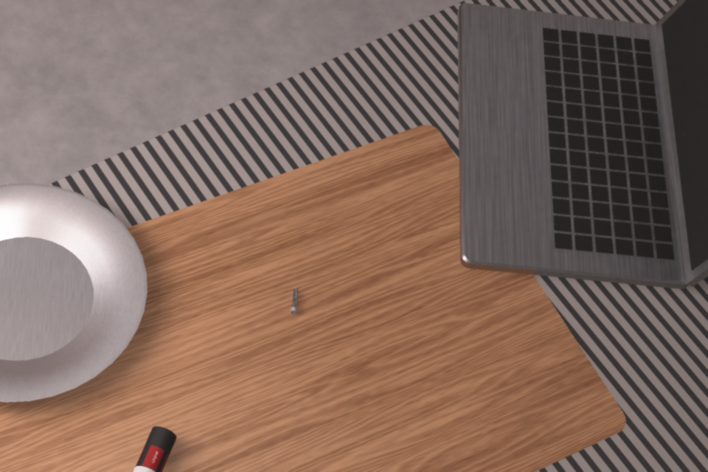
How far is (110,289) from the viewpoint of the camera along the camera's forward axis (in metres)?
1.128

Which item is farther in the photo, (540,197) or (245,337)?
(540,197)

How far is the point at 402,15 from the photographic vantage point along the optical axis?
2.374 metres

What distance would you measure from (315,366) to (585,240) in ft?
0.921

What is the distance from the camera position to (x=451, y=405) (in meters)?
1.122

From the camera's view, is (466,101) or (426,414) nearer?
(426,414)

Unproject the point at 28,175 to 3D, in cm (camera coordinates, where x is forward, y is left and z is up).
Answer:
(209.1, 51.1, 9.4)

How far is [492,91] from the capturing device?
1.296m

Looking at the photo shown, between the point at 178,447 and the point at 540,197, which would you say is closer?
the point at 178,447

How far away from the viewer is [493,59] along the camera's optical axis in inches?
51.91

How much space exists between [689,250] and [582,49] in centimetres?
24.9

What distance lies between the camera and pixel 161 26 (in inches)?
90.11

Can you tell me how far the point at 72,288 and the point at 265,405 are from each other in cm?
19.3

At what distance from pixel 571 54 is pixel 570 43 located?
16mm

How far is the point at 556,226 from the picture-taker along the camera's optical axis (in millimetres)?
1219

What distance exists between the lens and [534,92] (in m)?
1.302

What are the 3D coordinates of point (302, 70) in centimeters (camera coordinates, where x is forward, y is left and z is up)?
(227.7, 8.9, 28.3)
